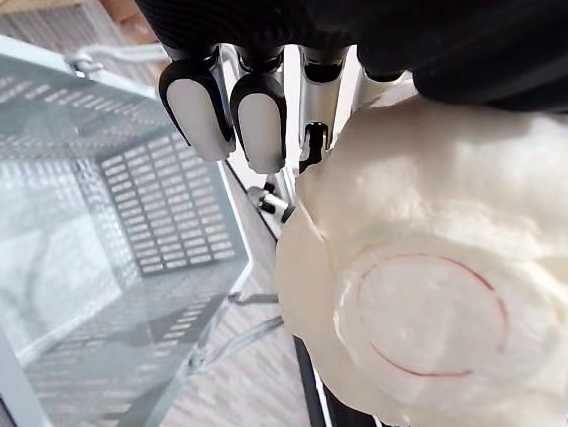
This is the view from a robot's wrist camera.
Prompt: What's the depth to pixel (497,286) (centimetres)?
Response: around 7cm

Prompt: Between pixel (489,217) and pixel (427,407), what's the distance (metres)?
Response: around 0.06m

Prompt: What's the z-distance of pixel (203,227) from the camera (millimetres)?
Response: around 490mm

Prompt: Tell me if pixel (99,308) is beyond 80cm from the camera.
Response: no

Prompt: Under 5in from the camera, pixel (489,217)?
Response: yes

